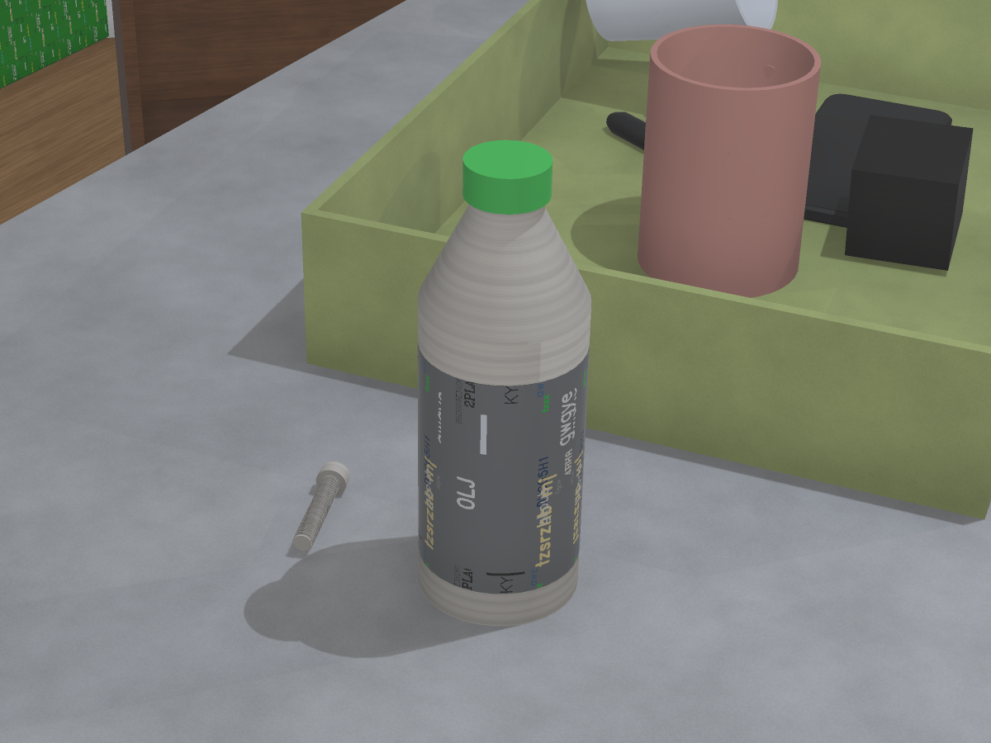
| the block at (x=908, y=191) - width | 5 centimetres. |
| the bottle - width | 6 centimetres. |
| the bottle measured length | 18 centimetres. |
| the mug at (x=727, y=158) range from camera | 90 centimetres. |
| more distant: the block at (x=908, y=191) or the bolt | The block. |
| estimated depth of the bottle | 68 centimetres. |
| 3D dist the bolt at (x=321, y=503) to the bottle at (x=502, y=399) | 13 centimetres. |
